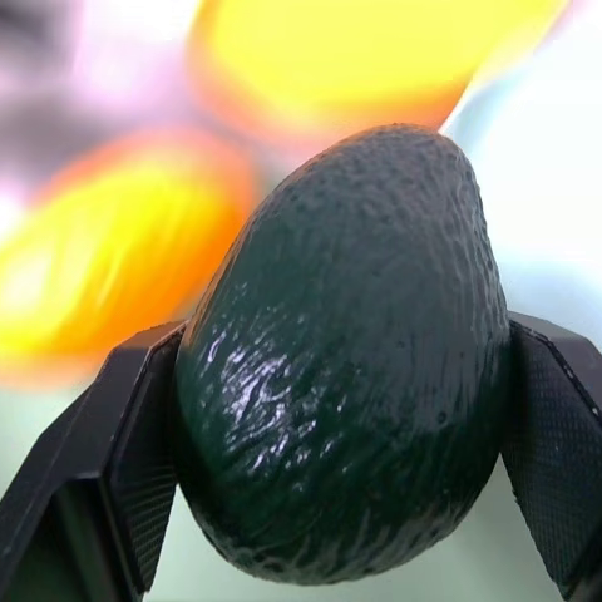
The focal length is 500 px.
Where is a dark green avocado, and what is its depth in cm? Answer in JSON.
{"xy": [344, 369], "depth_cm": 6.3}
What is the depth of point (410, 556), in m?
0.072
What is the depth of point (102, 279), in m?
0.162
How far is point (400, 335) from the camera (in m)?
0.066
